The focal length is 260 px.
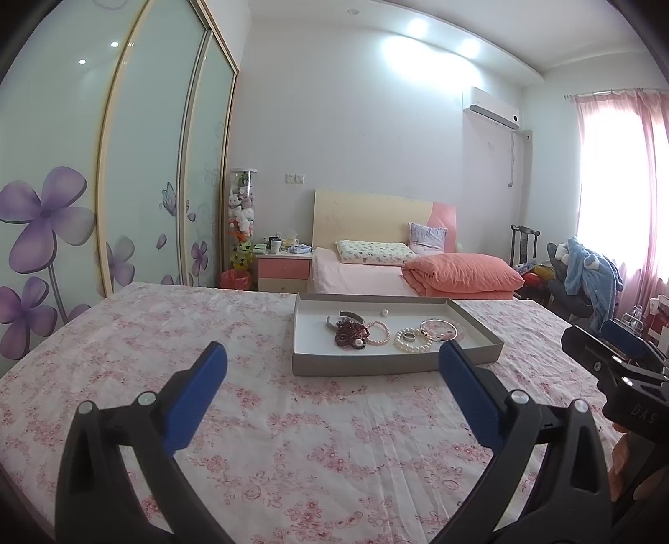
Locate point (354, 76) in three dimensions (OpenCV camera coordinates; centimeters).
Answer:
(20.6, -195.7, 200.5)

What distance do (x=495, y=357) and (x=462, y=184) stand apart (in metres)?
2.641

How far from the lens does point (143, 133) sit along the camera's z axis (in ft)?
2.763

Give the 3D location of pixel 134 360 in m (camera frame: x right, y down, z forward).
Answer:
(-0.276, 0.121, 0.260)

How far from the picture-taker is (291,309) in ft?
1.615

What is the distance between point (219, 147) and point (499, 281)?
7.843 ft

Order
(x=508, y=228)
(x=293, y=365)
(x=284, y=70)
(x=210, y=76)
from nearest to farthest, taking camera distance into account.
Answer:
(x=293, y=365)
(x=210, y=76)
(x=284, y=70)
(x=508, y=228)

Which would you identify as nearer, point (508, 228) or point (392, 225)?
point (392, 225)

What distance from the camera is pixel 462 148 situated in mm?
2324

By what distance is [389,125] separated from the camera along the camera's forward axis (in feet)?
7.204

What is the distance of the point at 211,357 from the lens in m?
0.091

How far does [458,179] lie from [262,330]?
2.736 m

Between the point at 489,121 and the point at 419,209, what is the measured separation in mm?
1555

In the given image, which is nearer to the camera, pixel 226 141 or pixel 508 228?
pixel 226 141

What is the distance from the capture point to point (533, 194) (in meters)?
2.336

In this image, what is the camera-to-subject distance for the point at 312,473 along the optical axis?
169 millimetres

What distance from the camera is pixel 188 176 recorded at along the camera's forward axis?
141.5cm
